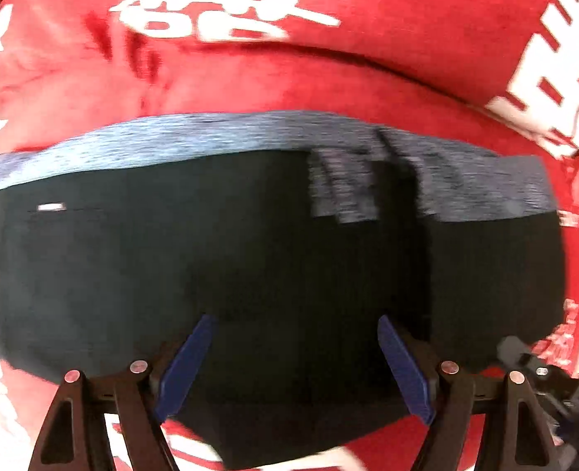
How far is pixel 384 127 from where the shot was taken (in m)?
0.162

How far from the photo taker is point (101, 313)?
0.137m

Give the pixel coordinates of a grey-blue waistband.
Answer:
(209, 138)

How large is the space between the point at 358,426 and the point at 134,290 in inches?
7.05

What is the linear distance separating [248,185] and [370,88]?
117 millimetres

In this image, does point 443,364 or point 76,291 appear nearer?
point 443,364

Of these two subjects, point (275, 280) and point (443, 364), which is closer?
point (443, 364)

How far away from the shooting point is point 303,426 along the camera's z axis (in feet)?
0.441

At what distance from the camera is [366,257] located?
15.3cm

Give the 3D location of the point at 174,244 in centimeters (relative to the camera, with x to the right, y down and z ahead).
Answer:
(-7.3, 0.5, 15.0)

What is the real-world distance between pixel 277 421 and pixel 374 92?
0.794ft

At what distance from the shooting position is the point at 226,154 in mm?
160

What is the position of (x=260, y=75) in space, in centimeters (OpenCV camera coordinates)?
(-2.2, -11.9, 16.2)

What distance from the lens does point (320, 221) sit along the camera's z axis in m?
0.156

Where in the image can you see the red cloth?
(333, 47)

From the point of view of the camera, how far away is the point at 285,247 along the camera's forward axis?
15.3 cm

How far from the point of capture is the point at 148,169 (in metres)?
0.156

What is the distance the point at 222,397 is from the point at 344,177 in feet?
0.533
